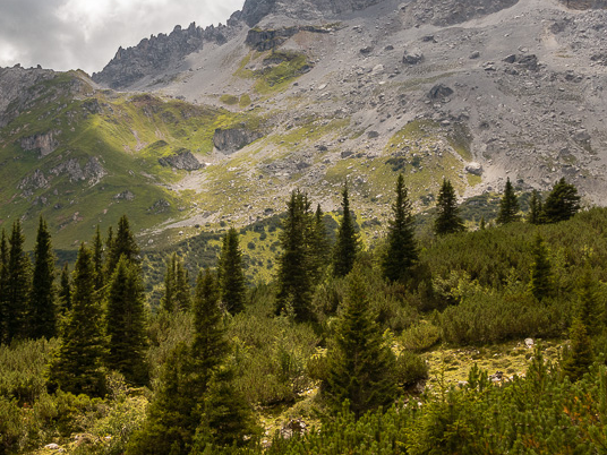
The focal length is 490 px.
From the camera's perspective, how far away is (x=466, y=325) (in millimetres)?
20908

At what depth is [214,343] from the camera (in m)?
14.0

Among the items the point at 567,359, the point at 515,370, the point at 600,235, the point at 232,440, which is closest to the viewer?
the point at 232,440

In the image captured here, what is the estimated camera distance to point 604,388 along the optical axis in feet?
20.3

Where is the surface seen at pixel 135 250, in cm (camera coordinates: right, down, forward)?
(-1683, 244, 4640)

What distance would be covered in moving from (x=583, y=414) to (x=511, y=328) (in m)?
12.2

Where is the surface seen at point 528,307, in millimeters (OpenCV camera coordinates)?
(8285, 3069, 21160)

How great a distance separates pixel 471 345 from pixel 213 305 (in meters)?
10.6

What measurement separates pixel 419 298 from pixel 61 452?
20.1m

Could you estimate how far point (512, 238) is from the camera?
34.7 m

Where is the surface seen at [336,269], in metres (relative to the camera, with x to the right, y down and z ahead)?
(2.63, 4.02, 47.53)

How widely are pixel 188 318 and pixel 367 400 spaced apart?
772 inches

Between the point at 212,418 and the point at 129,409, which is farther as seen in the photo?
the point at 129,409

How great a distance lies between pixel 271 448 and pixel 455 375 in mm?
9520

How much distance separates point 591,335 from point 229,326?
59.9 feet

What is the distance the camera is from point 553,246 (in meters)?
31.2

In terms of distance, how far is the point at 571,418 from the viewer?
29.0 feet

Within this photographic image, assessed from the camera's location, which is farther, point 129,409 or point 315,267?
point 315,267

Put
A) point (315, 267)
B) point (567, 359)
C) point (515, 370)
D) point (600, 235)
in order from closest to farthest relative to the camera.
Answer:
1. point (567, 359)
2. point (515, 370)
3. point (600, 235)
4. point (315, 267)

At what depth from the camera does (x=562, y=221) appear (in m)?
40.5

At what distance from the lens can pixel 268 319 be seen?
1288 inches

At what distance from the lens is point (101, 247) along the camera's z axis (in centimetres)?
4610

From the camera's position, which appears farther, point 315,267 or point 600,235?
point 315,267
